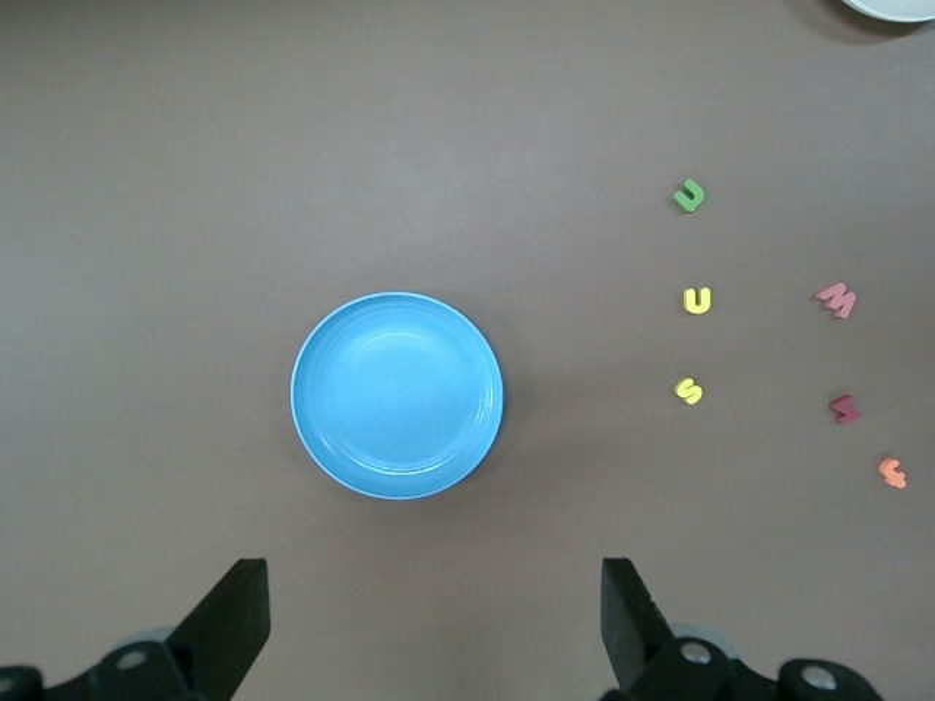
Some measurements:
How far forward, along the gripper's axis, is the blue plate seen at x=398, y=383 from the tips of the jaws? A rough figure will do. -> 38 cm
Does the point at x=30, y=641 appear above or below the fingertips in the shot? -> below
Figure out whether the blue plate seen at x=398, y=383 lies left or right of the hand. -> left
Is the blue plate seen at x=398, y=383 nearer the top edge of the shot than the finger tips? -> yes
